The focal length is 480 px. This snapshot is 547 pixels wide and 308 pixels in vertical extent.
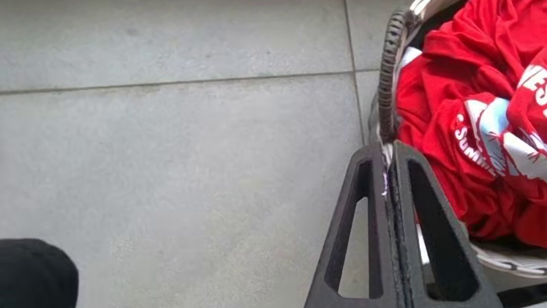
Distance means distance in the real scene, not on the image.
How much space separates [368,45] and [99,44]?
415mm

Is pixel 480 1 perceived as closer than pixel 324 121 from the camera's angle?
Yes

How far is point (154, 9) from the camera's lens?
0.77 metres

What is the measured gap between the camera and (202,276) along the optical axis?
0.73m

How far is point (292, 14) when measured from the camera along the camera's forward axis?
2.608ft

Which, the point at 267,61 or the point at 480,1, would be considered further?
the point at 267,61

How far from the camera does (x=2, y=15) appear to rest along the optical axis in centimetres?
74.1

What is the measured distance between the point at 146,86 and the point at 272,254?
0.31 meters

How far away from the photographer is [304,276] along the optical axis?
0.73 metres

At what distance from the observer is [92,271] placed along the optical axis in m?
0.72

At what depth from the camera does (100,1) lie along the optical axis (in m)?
0.76

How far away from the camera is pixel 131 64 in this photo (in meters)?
0.76

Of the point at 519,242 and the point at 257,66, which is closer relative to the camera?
the point at 519,242

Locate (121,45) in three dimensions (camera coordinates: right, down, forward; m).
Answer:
(-0.220, -0.159, 0.757)

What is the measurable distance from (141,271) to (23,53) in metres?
0.35

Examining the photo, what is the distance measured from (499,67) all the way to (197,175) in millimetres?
467

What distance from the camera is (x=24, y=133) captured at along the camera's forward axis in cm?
72.9

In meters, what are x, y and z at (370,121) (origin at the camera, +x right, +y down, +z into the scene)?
(0.157, -0.054, 0.767)

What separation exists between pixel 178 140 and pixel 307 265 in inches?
10.67

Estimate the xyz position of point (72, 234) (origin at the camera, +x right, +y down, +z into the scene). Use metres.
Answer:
(-0.279, 0.114, 0.720)

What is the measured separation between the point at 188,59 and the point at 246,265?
32.5 centimetres
